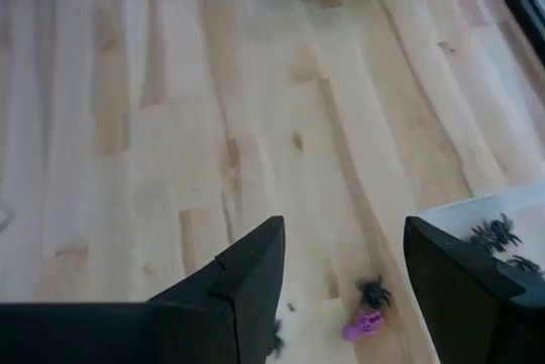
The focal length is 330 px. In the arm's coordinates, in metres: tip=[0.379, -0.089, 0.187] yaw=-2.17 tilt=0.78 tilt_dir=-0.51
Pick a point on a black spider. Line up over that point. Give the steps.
Black spider: pixel (375, 294)
Spot straight below the gripper: (349, 290)
Offset right in the picture ≈ 0.023 m
Offset up in the picture ≈ -0.004 m
Picture right, in the arm's axes = (cos(yaw), sin(yaw)) = (cos(-2.17), sin(-2.17)) = (-0.564, -0.826)
Picture up, in the arm's axes = (-sin(yaw), cos(yaw)) = (0.826, -0.564)
Move = offset right × picture right + offset up × picture up = 0.023 × (-0.564, -0.826) + (-0.004) × (0.826, -0.564) = (-0.016, -0.017) m
New position = tip + move = (0.379, -0.089) + (-0.016, -0.017) = (0.363, -0.106) m
Length of the move = √((-0.016)² + (-0.017)²) = 0.023 m
Lined up before moving (within 0.02 m)? 0.023 ≥ 0.02, so no
